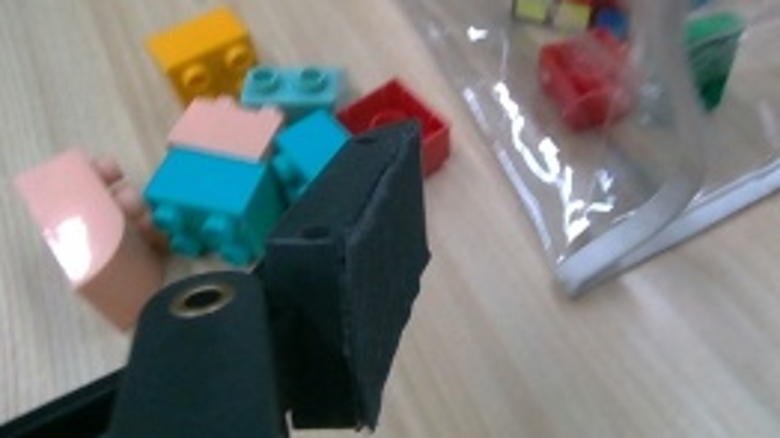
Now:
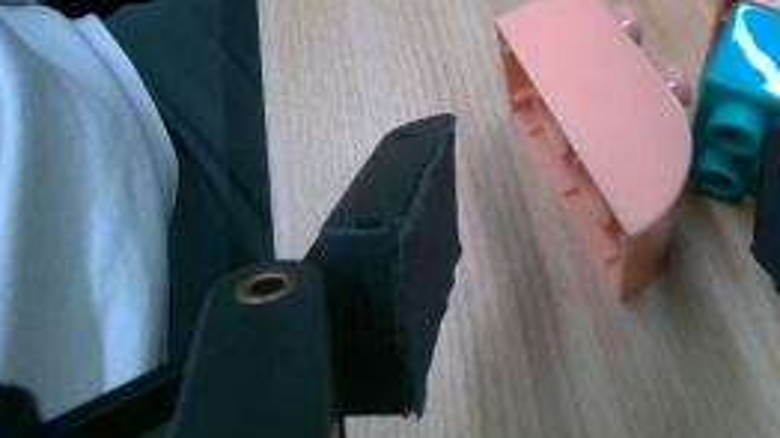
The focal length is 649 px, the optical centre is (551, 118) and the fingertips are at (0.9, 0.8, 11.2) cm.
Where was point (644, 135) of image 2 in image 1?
[95, 235]
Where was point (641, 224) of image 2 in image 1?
[82, 283]
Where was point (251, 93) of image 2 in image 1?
out of view
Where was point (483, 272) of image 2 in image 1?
[27, 337]
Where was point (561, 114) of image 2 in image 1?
[48, 235]
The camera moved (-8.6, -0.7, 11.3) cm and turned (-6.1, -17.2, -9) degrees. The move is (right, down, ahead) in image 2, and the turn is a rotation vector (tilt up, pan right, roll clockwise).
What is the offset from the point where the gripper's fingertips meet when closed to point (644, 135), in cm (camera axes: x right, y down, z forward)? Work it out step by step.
Same point in image 1: (95, 235)
Lens distortion: small
With the camera's turn undone = (95, 235) rotated by (6.1, 17.2, 9) degrees = (338, 105)
Shift in x = 338 - 644 = -306 px
Pixels from centre = 338 - 551 = -213 px
Depth = (focal length × move right - pixels from centre × move ahead) / shift = (649 × (-8.6) - (-213) × 11.3) / (-306) = (-5581.4 - (-2406.9)) / (-306) = -3174.5 / (-306) = 10.4 cm
Right of the camera = (x - centre x) × depth / focal length = (644 - 551) × 10.4 / 649 = 1.5 cm
Down from the camera = (y - centre y) × depth / focal length = (135 - 118) × 10.4 / 649 = 0.3 cm
From the fingertips = (right, down, depth) - fingertips = (1.5, 0.3, 10.4) - (0.9, 0.8, 11.2) = (0.6, -0.5, -0.8) cm
Between the fingers? yes
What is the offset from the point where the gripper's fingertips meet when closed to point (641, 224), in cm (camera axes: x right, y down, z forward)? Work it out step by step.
Same point in image 1: (82, 283)
Lens distortion: small
With the camera's turn undone = (82, 283) rotated by (6.1, 17.2, 9) degrees = (325, 143)
Shift in x = 325 - 641 = -316 px
Pixels from centre = 325 - 551 = -226 px
Depth = (focal length × move right - pixels from centre × move ahead) / shift = (649 × (-8.6) - (-226) × 11.3) / (-316) = (-5581.4 - (-2553.8)) / (-316) = -3027.6 / (-316) = 9.6 cm
Right of the camera = (x - centre x) × depth / focal length = (641 - 551) × 9.6 / 649 = 1.3 cm
Down from the camera = (y - centre y) × depth / focal length = (224 - 118) × 9.6 / 649 = 1.6 cm
From the fingertips = (right, down, depth) - fingertips = (1.3, 1.6, 9.6) - (0.9, 0.8, 11.2) = (0.4, 0.8, -1.6) cm
Between the fingers? yes
